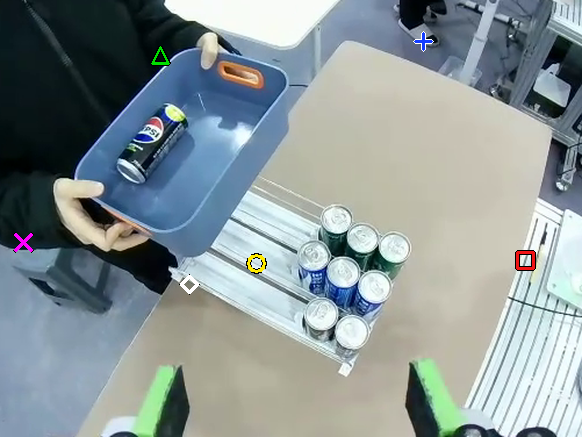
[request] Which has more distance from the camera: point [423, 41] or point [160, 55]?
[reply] Point [423, 41].
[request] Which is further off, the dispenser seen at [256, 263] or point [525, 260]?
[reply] Point [525, 260].
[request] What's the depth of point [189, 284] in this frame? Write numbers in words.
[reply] Seventy-eight centimetres.
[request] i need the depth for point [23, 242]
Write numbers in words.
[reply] Fifty-three centimetres.
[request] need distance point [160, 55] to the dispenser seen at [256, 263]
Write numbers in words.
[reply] Forty-two centimetres.
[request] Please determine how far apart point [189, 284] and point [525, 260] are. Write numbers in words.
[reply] Seventy-eight centimetres.
